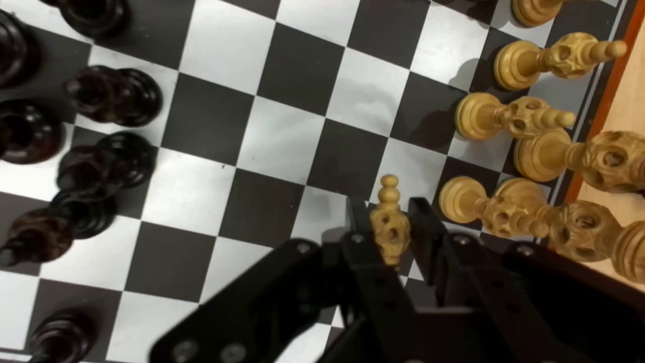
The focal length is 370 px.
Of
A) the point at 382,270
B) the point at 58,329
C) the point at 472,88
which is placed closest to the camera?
the point at 382,270

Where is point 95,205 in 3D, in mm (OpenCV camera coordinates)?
(-108, 11, 176)

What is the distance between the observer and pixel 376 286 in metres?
0.09

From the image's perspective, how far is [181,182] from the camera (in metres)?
0.20

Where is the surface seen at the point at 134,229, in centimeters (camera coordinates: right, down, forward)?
(-9.8, 2.5, 19.3)

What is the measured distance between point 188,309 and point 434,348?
168mm

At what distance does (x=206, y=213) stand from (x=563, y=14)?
0.792 ft

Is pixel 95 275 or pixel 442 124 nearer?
pixel 95 275

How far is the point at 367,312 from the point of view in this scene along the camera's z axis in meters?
0.08

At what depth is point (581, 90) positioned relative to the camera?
0.24m

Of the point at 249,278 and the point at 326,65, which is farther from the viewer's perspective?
the point at 326,65

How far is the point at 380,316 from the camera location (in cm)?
8.2

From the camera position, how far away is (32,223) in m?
0.14

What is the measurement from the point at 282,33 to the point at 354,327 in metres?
0.16

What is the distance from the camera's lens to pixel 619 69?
0.25 m

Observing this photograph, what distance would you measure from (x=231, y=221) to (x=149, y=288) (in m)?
0.06

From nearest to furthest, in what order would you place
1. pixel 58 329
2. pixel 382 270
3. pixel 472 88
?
pixel 382 270 < pixel 58 329 < pixel 472 88

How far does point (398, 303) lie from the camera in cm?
8.8

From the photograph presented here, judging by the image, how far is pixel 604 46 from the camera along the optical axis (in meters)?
0.16

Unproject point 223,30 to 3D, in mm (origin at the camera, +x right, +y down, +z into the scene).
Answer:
(-50, -76, 187)

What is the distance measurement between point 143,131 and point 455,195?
0.572 feet

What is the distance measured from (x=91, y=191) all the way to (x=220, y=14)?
10.6cm

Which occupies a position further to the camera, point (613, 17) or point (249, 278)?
point (613, 17)
